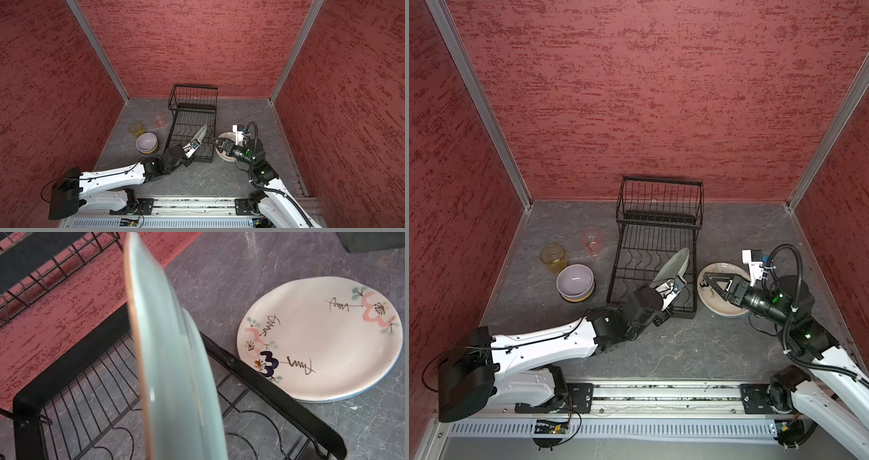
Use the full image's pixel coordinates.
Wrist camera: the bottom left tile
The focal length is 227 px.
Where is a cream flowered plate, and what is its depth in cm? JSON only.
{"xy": [322, 341], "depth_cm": 30.6}
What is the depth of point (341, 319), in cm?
31.5
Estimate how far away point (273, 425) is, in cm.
28.1
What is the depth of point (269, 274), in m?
0.442
